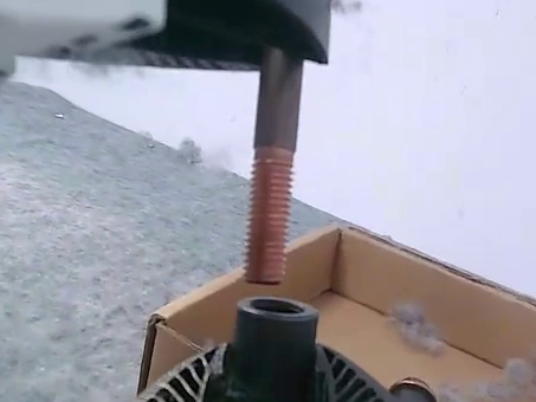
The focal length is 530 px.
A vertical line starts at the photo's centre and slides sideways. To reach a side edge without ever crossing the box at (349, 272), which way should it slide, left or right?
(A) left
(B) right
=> A
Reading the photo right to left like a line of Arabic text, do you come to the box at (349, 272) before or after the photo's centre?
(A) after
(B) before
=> B
